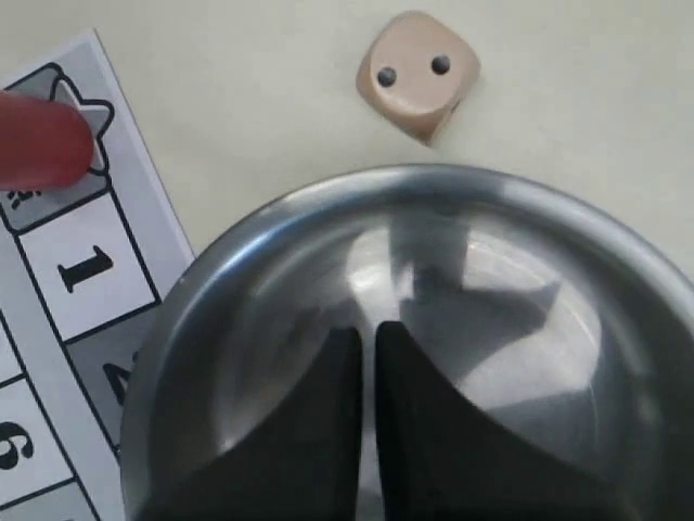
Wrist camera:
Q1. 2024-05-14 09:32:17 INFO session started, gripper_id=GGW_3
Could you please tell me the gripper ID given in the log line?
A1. GGW_3

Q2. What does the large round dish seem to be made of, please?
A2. Shiny metal

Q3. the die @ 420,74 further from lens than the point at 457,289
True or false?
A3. False.

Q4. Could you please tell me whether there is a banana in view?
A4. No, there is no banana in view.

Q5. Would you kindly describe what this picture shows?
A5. A dark two-jawed gripper is over a round silver metal dish on a cream surface, with a peach die above it and a red object on a printed sheet of numbered squares at the left.

